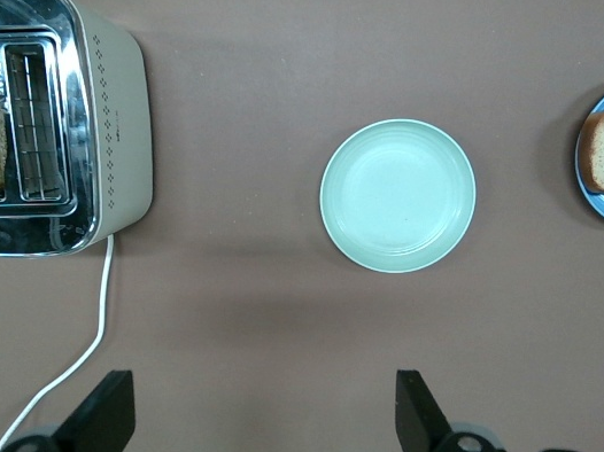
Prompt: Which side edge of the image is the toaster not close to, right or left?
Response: right

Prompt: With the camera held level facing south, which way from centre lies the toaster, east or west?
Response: east

